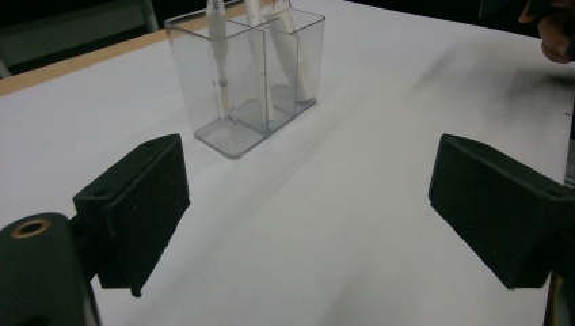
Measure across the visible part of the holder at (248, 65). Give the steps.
Real size: about 13.3 cm
Edge pixels: (184, 94), (320, 56)
Size in pixels = sqrt((320 - 184)^2 + (94 - 56)^2) = 141 px
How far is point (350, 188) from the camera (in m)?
0.23
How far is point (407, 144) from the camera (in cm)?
26.9
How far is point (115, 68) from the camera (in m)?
0.40
